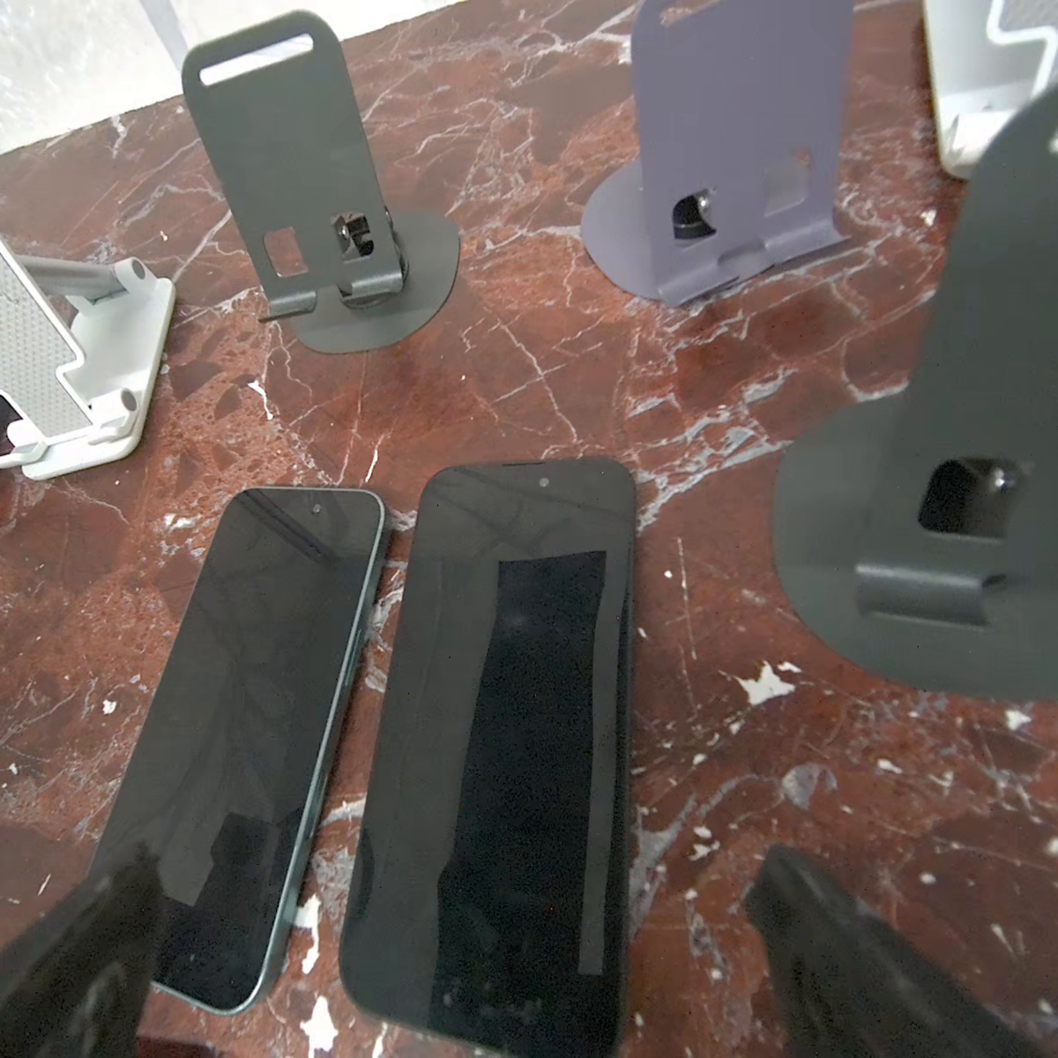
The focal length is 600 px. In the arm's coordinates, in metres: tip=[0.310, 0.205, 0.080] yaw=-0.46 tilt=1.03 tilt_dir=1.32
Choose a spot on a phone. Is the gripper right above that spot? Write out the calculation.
Phone: at (221, 791)
Going straight down, the gripper lands at: (531, 885)
Error right in the picture ~ -0.094 m
Error up in the picture ~ 0.026 m
Picture right, in the arm's axes = (cos(yaw), sin(yaw)) = (cos(-0.46), sin(-0.46)) = (0.896, -0.444)
Picture up, in the arm's axes = (-sin(yaw), cos(yaw)) = (0.444, 0.896)
Move = error right * picture right + error up * picture up = -0.094 * (0.896, -0.444) + 0.026 * (0.444, 0.896) = (-0.073, 0.065) m
Goal = tip + move = (0.310, 0.205) + (-0.073, 0.065) = (0.237, 0.270) m
Length of the move = sqrt((-0.073)**2 + 0.065**2) = 0.098 m
Lined up (within 0.02 m)? 0.098 >= 0.02, so no
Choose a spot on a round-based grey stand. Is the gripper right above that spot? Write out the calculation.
Round-based grey stand: at (339, 328)
Going straight down, the gripper lands at: (531, 885)
Error right in the picture ~ -0.071 m
Error up in the picture ~ 0.209 m
Picture right, in the arm's axes = (cos(yaw), sin(yaw)) = (cos(-0.46), sin(-0.46)) = (0.896, -0.444)
Picture up, in the arm's axes = (-sin(yaw), cos(yaw)) = (0.444, 0.896)
Move = error right * picture right + error up * picture up = -0.071 * (0.896, -0.444) + 0.209 * (0.444, 0.896) = (0.029, 0.219) m
Goal = tip + move = (0.310, 0.205) + (0.029, 0.219) = (0.339, 0.424) m
Length of the move = sqrt(0.029**2 + 0.219**2) = 0.221 m
Lined up (within 0.02 m)? 0.221 >= 0.02, so no
